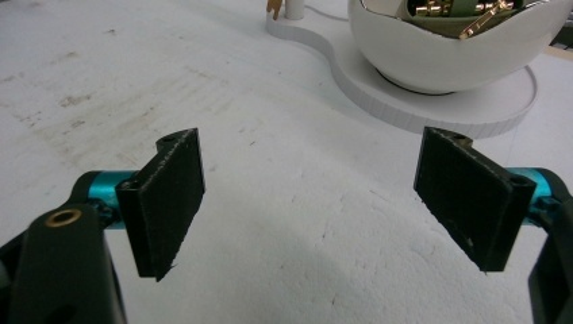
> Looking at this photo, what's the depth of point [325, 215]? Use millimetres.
approx. 166 millimetres
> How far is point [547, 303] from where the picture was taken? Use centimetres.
approx. 6.1 centimetres
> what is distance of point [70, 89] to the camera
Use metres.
approx. 0.233 metres
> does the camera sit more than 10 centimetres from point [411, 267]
yes
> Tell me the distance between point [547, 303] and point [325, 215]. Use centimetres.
approx. 11.0 centimetres
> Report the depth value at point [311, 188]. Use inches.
approx. 7.0 inches
